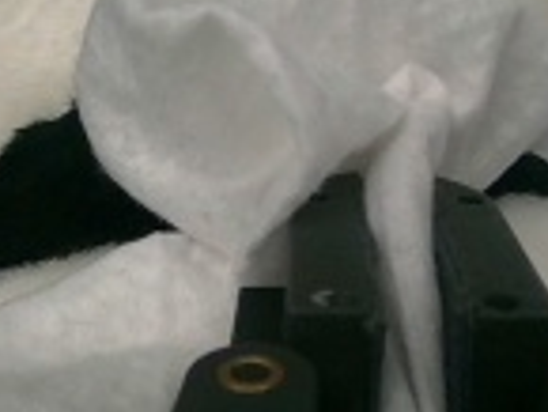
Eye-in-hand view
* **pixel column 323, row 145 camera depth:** 10.6 cm.
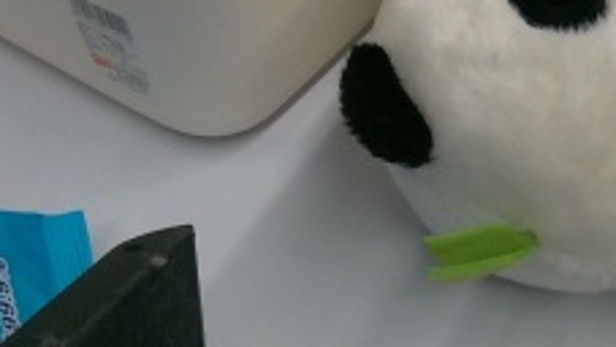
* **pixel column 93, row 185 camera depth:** 23.6 cm.
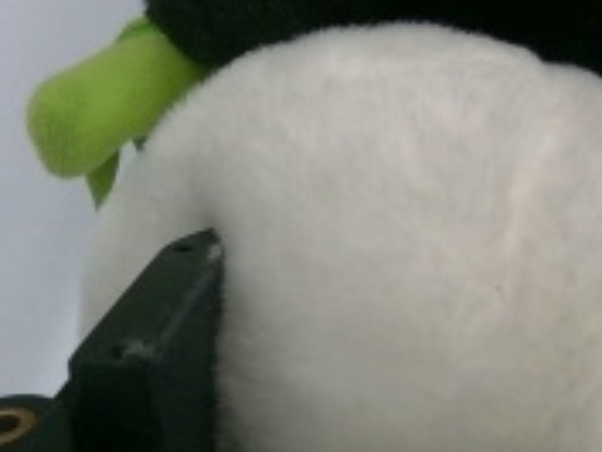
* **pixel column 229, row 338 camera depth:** 9.0 cm.
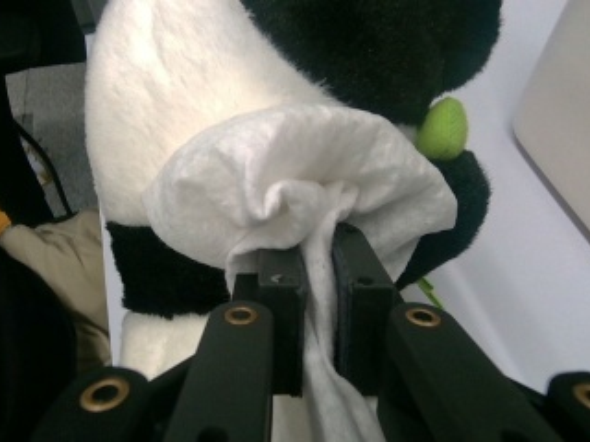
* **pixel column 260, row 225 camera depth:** 9.3 cm.
